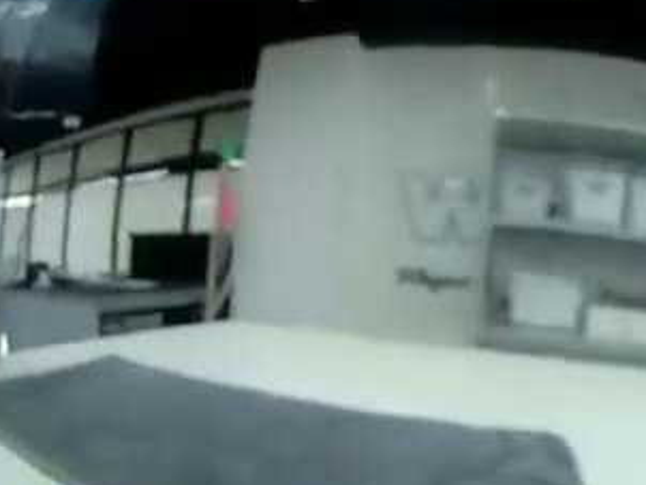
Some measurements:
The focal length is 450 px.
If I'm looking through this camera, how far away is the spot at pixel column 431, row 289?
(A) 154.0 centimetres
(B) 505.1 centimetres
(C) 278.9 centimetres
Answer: (C)
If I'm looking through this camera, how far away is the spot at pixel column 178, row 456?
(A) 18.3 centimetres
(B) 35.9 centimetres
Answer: (B)
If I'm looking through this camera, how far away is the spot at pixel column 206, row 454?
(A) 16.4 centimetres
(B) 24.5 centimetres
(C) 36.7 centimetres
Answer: (C)
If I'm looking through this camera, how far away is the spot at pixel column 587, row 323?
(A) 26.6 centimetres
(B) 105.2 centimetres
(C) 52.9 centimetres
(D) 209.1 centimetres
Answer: (D)
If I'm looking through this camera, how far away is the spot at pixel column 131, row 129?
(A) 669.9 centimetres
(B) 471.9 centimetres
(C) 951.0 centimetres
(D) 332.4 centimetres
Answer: (B)
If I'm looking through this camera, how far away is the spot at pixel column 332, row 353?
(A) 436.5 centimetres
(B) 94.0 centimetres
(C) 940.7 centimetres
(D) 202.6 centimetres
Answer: (B)
